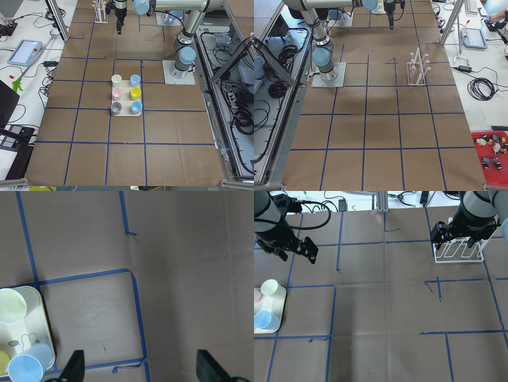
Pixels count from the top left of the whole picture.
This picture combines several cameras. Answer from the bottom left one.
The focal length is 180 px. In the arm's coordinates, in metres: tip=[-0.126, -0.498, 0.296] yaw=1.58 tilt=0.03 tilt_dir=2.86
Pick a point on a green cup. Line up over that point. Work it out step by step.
Green cup: pixel (12, 306)
Spot straight below the gripper: (133, 299)
Gap right in the image: about -0.298 m
Gap up in the image: about -0.007 m
Image right, in the arm's axes = (cos(yaw), sin(yaw)) = (cos(1.58), sin(1.58)) = (-0.009, 1.000)
Image up, in the arm's axes = (-sin(yaw), cos(yaw)) = (-1.000, -0.009)
Move = gap right * image right + gap up * image up = -0.298 * (-0.009, 1.000) + (-0.007) * (-1.000, -0.009) = (0.010, -0.298) m
Goal = tip + move = (-0.126, -0.498) + (0.010, -0.298) = (-0.116, -0.796) m
Length of the move = sqrt(0.010^2 + (-0.298)^2) = 0.298 m
Lined up already (within 0.02 m)? 0.298 >= 0.02, so no
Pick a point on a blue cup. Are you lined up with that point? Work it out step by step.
Blue cup: pixel (29, 366)
Spot straight below the gripper: (133, 299)
Gap right in the image: about -0.259 m
Gap up in the image: about -0.156 m
Image right, in the arm's axes = (cos(yaw), sin(yaw)) = (cos(1.58), sin(1.58)) = (-0.009, 1.000)
Image up, in the arm's axes = (-sin(yaw), cos(yaw)) = (-1.000, -0.009)
Move = gap right * image right + gap up * image up = -0.259 * (-0.009, 1.000) + (-0.156) * (-1.000, -0.009) = (0.158, -0.258) m
Goal = tip + move = (-0.126, -0.498) + (0.158, -0.258) = (0.032, -0.756) m
Length of the move = sqrt(0.158^2 + (-0.258)^2) = 0.303 m
Lined up (within 0.02 m)? 0.303 >= 0.02, so no
